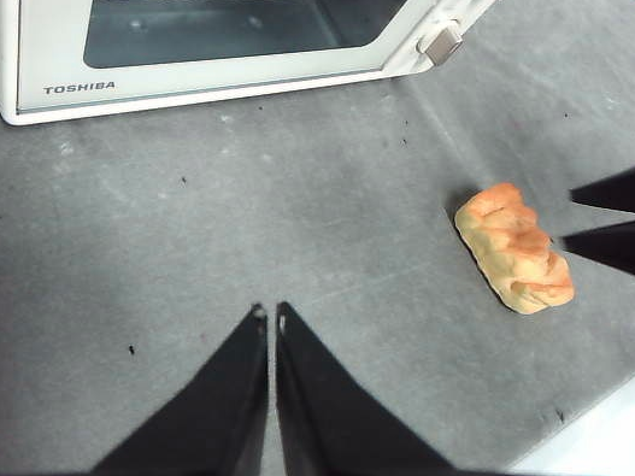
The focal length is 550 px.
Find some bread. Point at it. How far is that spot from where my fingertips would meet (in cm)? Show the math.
Where the fingertips would meet: pixel (272, 299), depth ≈ 13.3 cm
Bread: pixel (515, 246), depth ≈ 43.3 cm
Forward = object depth - fingertip depth = 43.3 - 13.3 = 30.0 cm
Right of the fingertips ≈ 19.1 cm
Down from the fingertips ≈ 1.9 cm
Straight-line distance = √(forward² + right² + down²) = √(30.0² + 19.1² + 1.9²) = 35.6 cm
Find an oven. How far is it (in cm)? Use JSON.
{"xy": [240, 9], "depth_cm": 45.9}
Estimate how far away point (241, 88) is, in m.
0.403
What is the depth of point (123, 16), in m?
0.404
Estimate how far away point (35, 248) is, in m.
0.324
